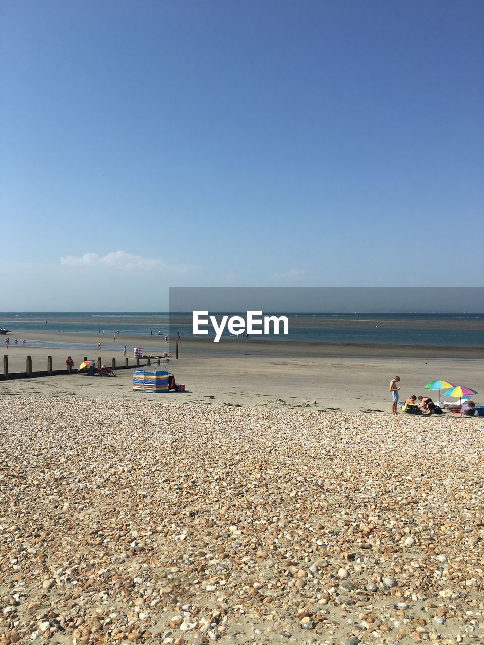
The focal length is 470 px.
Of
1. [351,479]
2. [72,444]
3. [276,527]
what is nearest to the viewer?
[276,527]

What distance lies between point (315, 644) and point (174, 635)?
1555 mm

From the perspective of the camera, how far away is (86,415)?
17.0 m

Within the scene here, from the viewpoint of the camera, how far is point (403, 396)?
77.0 feet

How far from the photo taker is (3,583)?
626 centimetres

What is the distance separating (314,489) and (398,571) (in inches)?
122

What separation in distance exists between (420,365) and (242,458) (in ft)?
103

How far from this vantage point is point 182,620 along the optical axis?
546 cm

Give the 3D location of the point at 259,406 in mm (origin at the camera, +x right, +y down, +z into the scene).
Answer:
(773, 3625, 20297)

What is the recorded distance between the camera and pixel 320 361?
4188 cm

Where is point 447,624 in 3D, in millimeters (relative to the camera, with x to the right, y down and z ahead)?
(2357, 3467, 5391)

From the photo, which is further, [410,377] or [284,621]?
[410,377]

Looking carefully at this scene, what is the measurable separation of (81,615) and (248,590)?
2.05m

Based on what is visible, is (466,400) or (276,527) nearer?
(276,527)

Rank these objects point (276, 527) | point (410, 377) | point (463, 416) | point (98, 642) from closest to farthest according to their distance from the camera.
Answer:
point (98, 642) < point (276, 527) < point (463, 416) < point (410, 377)

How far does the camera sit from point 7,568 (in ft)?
21.7

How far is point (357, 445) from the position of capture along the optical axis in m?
13.2

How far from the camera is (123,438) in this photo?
13781 mm

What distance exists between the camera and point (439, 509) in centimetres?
853

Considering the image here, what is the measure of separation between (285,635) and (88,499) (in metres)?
5.09

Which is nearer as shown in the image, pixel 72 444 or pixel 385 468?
pixel 385 468

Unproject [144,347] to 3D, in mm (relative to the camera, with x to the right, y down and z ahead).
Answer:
(-12163, 3174, 58594)

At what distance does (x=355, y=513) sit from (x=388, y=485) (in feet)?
5.74
